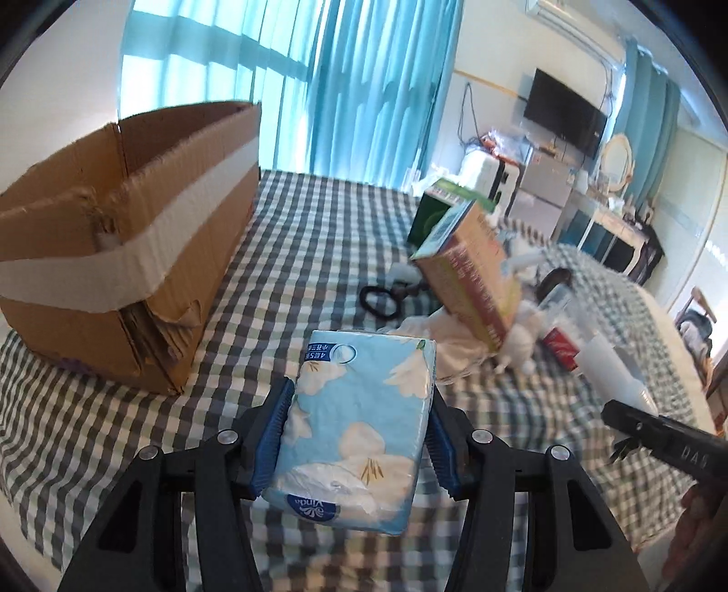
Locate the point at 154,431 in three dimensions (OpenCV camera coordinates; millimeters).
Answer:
(-129, 78, 136)

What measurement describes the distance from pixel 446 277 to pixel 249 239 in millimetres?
218

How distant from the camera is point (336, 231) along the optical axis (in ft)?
1.070

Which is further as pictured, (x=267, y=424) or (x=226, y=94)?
(x=226, y=94)

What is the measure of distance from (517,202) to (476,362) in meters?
1.672

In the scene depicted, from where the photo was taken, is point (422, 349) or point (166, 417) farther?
point (166, 417)

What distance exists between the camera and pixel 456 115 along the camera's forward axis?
4.721ft

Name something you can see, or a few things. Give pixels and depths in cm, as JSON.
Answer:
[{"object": "open cardboard box", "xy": [132, 254], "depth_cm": 8.2}, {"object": "checked cloth", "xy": [318, 227], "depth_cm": 32.7}, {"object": "light blue tissue pack", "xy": [355, 428], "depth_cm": 8.3}]

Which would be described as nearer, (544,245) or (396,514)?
(396,514)

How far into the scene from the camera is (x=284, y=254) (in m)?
0.279

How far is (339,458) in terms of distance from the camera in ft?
0.255

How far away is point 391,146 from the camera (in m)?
1.711

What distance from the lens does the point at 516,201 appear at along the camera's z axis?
4.607 ft

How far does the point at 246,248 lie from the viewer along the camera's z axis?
0.915 ft

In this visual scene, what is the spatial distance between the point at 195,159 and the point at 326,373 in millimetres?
128

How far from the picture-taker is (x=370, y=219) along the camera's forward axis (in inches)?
14.03

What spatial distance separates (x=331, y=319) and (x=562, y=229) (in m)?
2.298

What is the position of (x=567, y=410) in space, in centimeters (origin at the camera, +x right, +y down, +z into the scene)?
(20.3, 9.3, 19.6)
